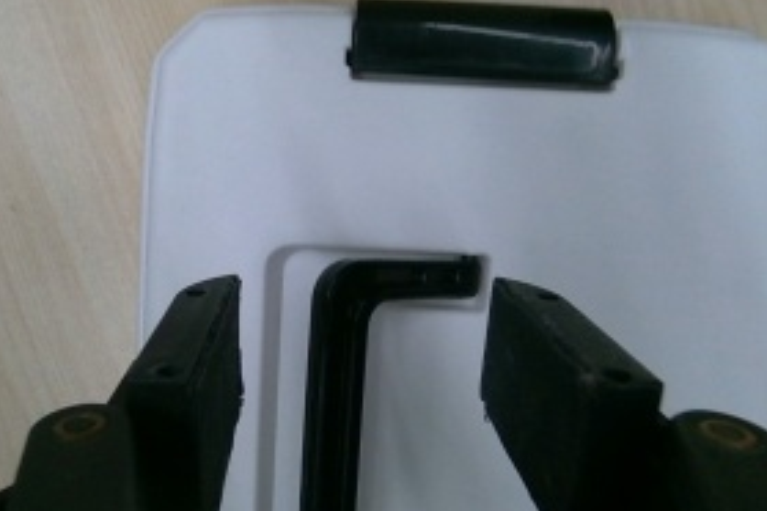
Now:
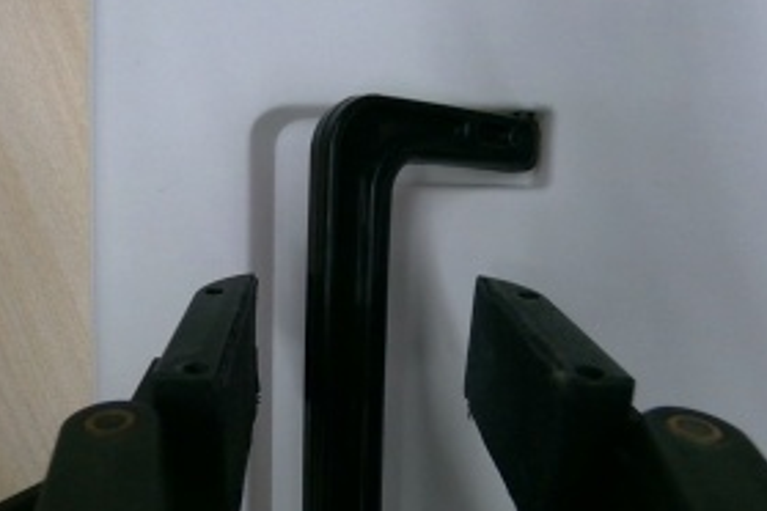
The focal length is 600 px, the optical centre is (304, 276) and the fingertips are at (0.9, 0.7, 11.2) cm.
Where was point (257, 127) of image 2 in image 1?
[270, 259]
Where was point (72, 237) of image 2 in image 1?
[118, 320]
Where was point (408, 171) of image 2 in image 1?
[382, 307]
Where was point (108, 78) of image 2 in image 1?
[159, 216]
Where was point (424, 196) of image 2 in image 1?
[394, 322]
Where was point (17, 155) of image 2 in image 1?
[77, 254]
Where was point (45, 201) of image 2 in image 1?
[97, 291]
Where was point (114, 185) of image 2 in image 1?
[160, 295]
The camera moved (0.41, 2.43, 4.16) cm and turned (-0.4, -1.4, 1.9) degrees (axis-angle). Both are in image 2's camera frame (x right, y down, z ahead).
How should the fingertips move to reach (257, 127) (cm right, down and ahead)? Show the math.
In image 1: (270, 259)
Lens distortion: small
With the camera's turn undone = (270, 259) rotated by (0.4, 1.4, -1.9) degrees = (284, 256)
Shift in y = 256 - 127 = 129 px
Pixels from centre = 256 - 276 = -20 px
Depth = (focal length · move down - pixels from centre · move ahead) / shift = (600 · 2.43 - (-20) · 4.16) / 129 = (1458 - (-83.2)) / 129 = 1541.2 / 129 = 11.9 cm
Right of the camera = (x - centre x) · depth / focal length = (257 - 304) · 11.9 / 600 = -0.9 cm
Down from the camera = (y - centre y) · depth / focal length = (127 - 276) · 11.9 / 600 = -3.0 cm
From the fingertips = (right, down, depth) - fingertips = (-0.9, -3.0, 11.9) - (0.9, 0.7, 11.2) = (-1.8, -3.7, 0.7) cm
Between the fingers? no
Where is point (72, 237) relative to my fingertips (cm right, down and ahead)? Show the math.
In image 1: (118, 320)
Lens distortion: small
With the camera's turn undone = (118, 320) rotated by (0.4, 1.4, -1.9) degrees = (136, 321)
Shift in y = 321 - 237 = 84 px
Pixels from centre = 321 - 276 = 45 px
Depth = (focal length · move down - pixels from centre · move ahead) / shift = (600 · 2.43 - 45 · 4.16) / 84 = (1458 - 187.2) / 84 = 1270.8 / 84 = 15.1 cm
Right of the camera = (x - centre x) · depth / focal length = (72 - 304) · 15.1 / 600 = -5.8 cm
Down from the camera = (y - centre y) · depth / focal length = (237 - 276) · 15.1 / 600 = -1.0 cm
From the fingertips = (right, down, depth) - fingertips = (-5.8, -1.0, 15.1) - (0.9, 0.7, 11.2) = (-6.7, -1.7, 3.9) cm
Between the fingers? no
